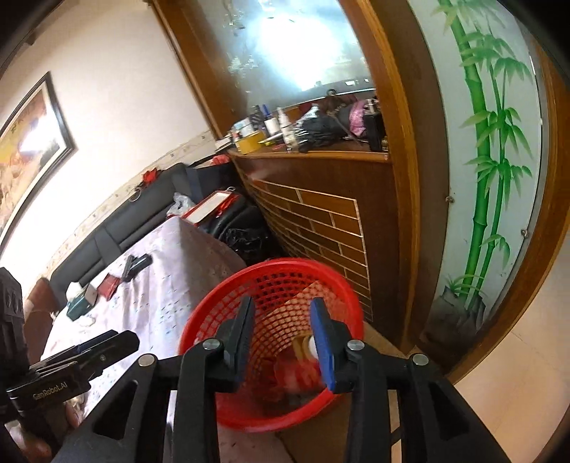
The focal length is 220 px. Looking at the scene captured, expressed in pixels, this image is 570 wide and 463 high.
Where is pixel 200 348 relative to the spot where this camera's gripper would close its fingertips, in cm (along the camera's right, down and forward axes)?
(-3.3, 0.4, -5.4)

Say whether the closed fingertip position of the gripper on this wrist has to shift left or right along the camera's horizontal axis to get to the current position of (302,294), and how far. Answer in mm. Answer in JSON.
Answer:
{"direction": "right", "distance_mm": 27}

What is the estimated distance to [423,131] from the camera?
0.805 feet

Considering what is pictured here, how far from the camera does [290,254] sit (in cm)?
106.2

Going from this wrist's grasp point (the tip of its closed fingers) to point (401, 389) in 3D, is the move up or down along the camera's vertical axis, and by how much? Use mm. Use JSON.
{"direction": "down", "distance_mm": 21}

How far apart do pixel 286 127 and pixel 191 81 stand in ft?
3.337

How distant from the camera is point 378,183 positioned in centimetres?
35.7

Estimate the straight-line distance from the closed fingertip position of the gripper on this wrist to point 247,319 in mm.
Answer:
34

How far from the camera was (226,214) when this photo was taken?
45.17 inches

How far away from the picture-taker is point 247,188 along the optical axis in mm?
1188

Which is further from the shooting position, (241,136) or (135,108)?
(135,108)

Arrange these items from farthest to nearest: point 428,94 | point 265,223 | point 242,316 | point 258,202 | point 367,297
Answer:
point 265,223 > point 258,202 > point 367,297 > point 428,94 > point 242,316

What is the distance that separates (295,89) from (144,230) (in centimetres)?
140.0

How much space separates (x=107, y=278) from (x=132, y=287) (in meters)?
0.231

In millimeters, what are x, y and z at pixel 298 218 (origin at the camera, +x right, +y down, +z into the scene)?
(58, -91, 710)

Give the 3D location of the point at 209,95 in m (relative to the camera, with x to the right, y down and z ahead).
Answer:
(-0.435, -0.920, 1.053)

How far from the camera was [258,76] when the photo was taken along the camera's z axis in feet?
2.190

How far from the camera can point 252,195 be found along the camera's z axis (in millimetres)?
1120

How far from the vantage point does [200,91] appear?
102.4cm

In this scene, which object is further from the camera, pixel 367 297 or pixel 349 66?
pixel 367 297

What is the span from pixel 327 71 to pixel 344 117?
0.648 ft

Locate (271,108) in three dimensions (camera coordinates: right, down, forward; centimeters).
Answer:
(-3.6, -56.1, 76.4)

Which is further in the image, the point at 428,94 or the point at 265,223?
the point at 265,223

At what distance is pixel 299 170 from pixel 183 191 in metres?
1.171

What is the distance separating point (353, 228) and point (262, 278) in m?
0.311

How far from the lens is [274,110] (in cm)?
74.0

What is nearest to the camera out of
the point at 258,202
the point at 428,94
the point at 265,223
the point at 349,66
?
the point at 428,94
